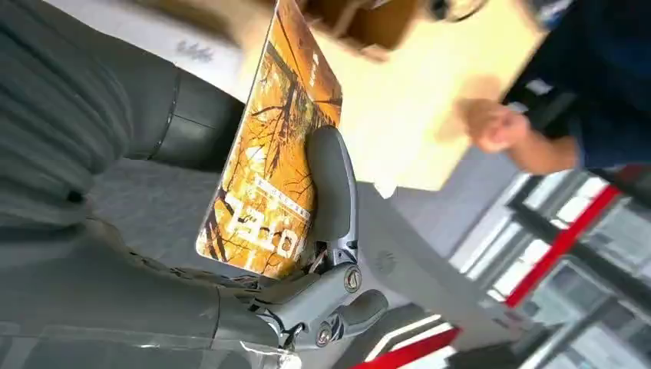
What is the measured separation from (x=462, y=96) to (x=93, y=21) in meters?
0.43

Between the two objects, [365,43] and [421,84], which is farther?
[421,84]

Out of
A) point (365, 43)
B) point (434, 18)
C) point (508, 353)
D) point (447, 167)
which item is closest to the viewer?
point (365, 43)

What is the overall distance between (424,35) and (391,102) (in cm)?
8.2

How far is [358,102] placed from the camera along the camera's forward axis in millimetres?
382

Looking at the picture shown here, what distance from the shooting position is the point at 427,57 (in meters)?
0.39

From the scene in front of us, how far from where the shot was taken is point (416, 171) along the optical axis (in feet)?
1.76

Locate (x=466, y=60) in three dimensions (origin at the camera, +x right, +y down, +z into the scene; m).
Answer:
(0.181, -0.164, 0.427)

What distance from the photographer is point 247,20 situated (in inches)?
10.07

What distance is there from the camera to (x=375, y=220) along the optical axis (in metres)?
1.38

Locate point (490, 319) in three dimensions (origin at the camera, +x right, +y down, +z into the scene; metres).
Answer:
(0.509, 0.409, 1.019)

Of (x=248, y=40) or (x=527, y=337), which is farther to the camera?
(x=527, y=337)

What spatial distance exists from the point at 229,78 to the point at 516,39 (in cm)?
41.2

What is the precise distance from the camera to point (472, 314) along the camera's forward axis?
3.423 ft

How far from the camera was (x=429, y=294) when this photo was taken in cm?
116.1

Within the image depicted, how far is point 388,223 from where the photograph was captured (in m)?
1.39

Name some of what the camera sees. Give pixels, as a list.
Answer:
- orange card (272, 164)

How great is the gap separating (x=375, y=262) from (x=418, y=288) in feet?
0.68
